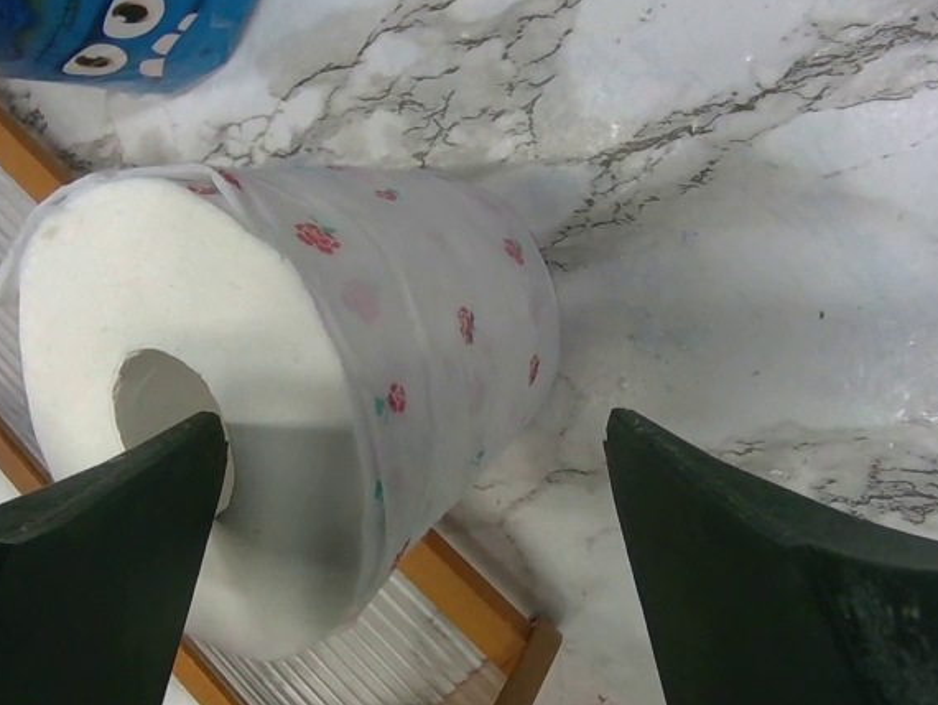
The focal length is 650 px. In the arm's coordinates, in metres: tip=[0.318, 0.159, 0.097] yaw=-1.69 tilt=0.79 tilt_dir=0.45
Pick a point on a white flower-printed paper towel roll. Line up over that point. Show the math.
White flower-printed paper towel roll: at (305, 420)
Spot straight below the gripper: (414, 426)
Error right in the image ≈ -0.004 m
Error up in the image ≈ 0.011 m
Image right, in the arm's axes = (cos(yaw), sin(yaw)) = (cos(-1.69), sin(-1.69)) = (-0.119, -0.993)
Image up, in the arm's axes = (-sin(yaw), cos(yaw)) = (0.993, -0.119)
Move = error right × image right + error up × image up = -0.004 × (-0.119, -0.993) + 0.011 × (0.993, -0.119) = (0.011, 0.003) m
New position = tip + move = (0.318, 0.159) + (0.011, 0.003) = (0.329, 0.162) m
Length of the move = √(0.011² + 0.003²) = 0.011 m
Lined up before the move (within 0.02 m)? 0.011 < 0.02, so yes
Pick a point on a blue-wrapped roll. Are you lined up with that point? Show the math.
Blue-wrapped roll: at (106, 7)
Spot straight below the gripper: (414, 426)
Error right in the image ≈ -0.117 m
Error up in the image ≈ 0.108 m
Image right, in the arm's axes = (cos(yaw), sin(yaw)) = (cos(-1.69), sin(-1.69)) = (-0.119, -0.993)
Image up, in the arm's axes = (-sin(yaw), cos(yaw)) = (0.993, -0.119)
Move = error right × image right + error up × image up = -0.117 × (-0.119, -0.993) + 0.108 × (0.993, -0.119) = (0.121, 0.103) m
New position = tip + move = (0.318, 0.159) + (0.121, 0.103) = (0.439, 0.262) m
Length of the move = √(0.121² + 0.103²) = 0.159 m
Lined up (within 0.02 m)? 0.159 ≥ 0.02, so no
